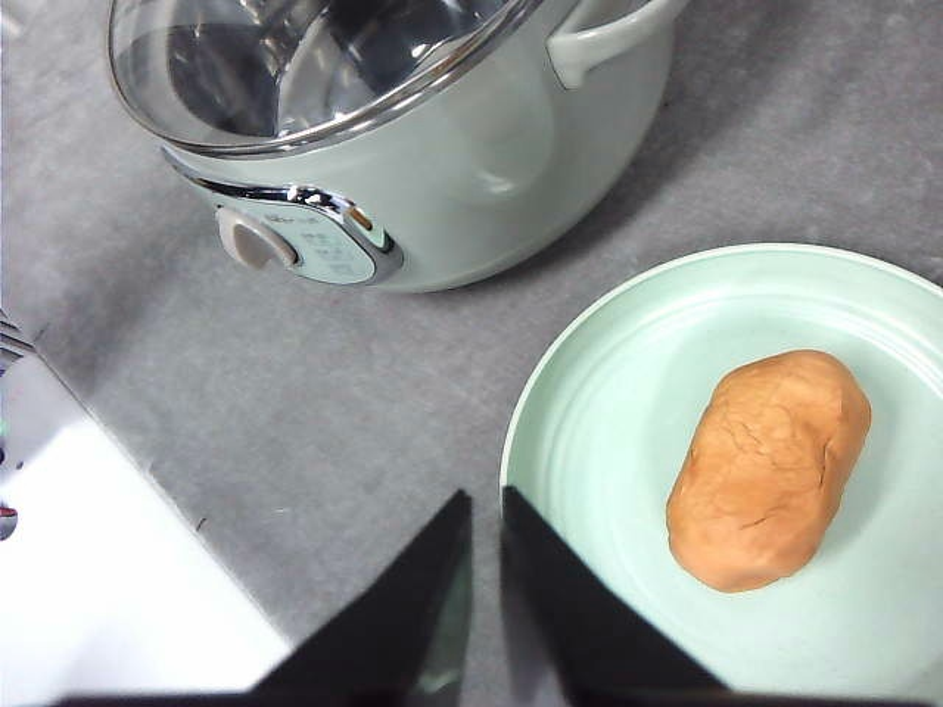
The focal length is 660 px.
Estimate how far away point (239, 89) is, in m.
0.36
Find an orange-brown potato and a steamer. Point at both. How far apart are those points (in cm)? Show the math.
Orange-brown potato: pixel (769, 469), depth: about 21.7 cm
Steamer: pixel (442, 192), depth: about 26.5 cm
Offset across the image: about 14.9 cm
Depth offset = 26.5 - 21.7 = 4.8 cm
Total distance = sqrt(offset across the image^2 + depth offset^2) = sqrt(14.9^2 + 4.8^2) = 15.7 cm
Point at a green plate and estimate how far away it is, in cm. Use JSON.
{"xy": [621, 396], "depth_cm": 29.8}
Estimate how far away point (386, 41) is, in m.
0.40
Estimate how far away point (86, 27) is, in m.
0.61
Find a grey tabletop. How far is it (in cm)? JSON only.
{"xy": [293, 385], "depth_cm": 37.4}
